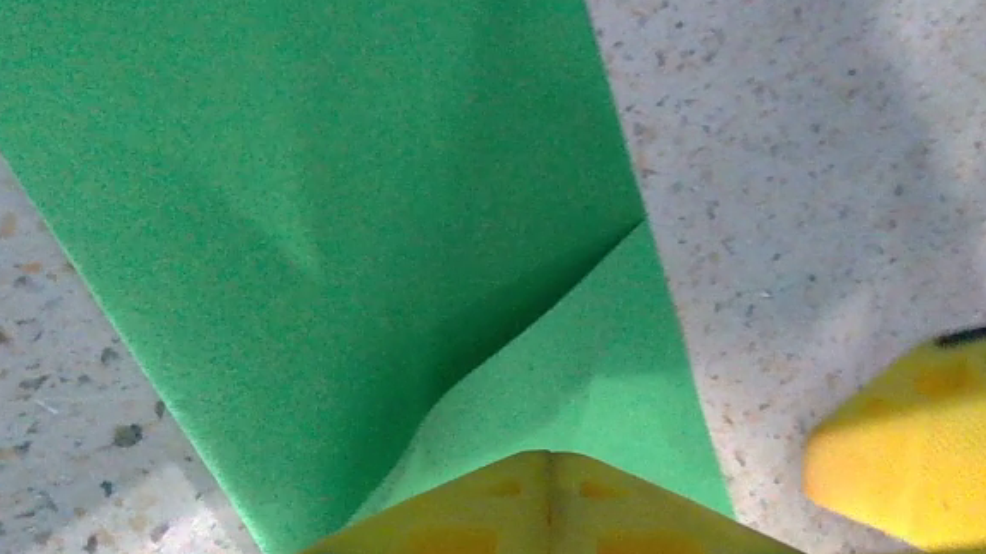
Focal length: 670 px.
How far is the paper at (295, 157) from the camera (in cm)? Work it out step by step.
True size ≈ 9.5 cm
Endpoints: (53, 228), (603, 69)
Size in the image = √((603 − 53)² + (228 − 69)²) = 573 px
Depth = focal length × true size ÷ size in the image = 670 × 9.5 ÷ 573 = 11.1 cm
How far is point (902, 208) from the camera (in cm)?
20.5
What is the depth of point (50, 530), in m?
0.091
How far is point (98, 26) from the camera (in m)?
0.086
